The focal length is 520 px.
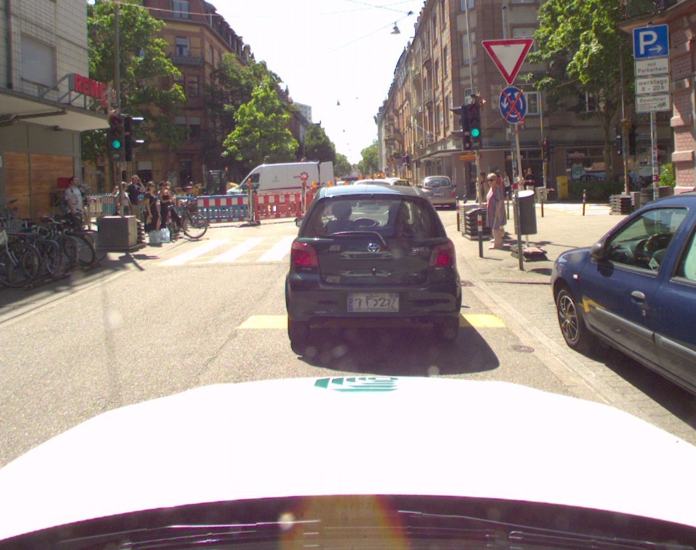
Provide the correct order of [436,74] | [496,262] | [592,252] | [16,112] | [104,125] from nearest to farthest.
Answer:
[592,252] < [496,262] < [16,112] < [104,125] < [436,74]

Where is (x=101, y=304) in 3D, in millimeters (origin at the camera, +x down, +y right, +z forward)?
(361, -3334, 7150)

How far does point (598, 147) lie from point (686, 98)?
2419 centimetres

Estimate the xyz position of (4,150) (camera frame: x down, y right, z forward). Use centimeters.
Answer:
(-336, -940, 1378)

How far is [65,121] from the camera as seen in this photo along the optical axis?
50.3 feet

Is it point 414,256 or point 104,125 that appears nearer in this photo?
point 414,256

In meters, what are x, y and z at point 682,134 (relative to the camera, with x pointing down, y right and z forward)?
(-2.77, 6.67, 10.00)

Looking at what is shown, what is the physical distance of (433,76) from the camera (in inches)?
1602

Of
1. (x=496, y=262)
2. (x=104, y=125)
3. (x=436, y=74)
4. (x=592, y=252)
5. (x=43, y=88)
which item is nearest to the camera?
(x=592, y=252)

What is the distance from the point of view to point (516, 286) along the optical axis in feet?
24.6

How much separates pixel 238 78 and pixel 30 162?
29.5m

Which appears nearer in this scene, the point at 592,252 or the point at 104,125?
the point at 592,252

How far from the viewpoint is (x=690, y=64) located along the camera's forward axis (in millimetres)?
9518

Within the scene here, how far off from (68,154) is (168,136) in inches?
857

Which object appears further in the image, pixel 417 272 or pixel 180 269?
pixel 180 269

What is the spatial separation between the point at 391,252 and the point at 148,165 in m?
45.2

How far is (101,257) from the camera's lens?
10836mm

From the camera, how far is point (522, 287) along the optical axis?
7.40 metres

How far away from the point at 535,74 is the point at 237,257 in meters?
21.8

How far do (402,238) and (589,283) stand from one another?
1.54m

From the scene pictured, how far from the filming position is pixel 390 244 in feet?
15.0

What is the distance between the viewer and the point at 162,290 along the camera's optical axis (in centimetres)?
785

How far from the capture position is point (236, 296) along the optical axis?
725 cm
